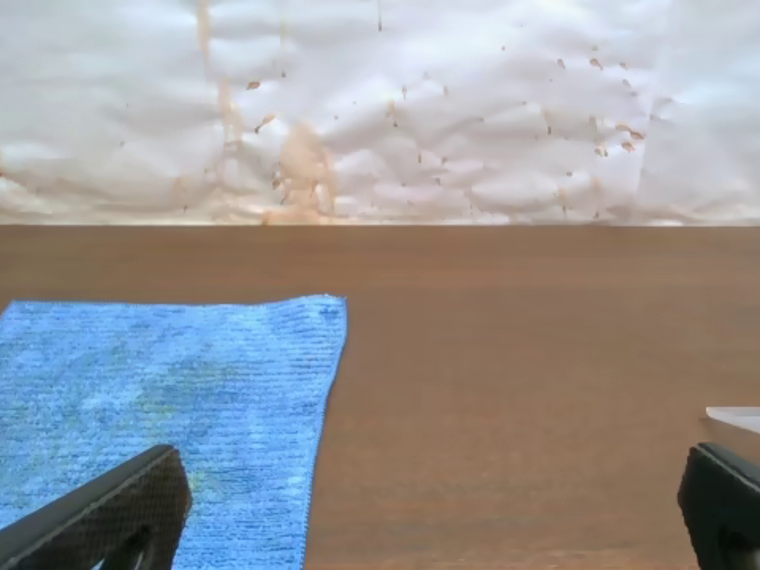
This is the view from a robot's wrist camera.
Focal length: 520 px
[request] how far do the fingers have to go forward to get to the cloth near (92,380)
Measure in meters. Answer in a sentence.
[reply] The along-axis distance from the fingertips to the cloth near (92,380) works out to 0.21 meters.
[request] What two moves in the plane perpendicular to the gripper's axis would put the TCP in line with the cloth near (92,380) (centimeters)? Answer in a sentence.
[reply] The alignment correction needed for the cloth near (92,380) in the gripper frame is 25 centimeters left and 15 centimeters down.
